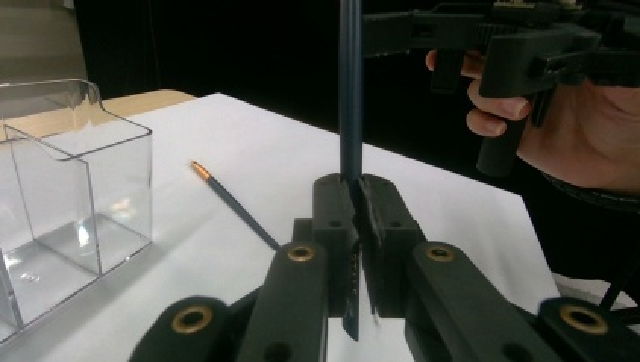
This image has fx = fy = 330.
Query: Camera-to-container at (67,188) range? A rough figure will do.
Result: 6in
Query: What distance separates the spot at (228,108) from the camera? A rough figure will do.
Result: 20in
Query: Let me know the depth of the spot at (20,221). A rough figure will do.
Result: 6in
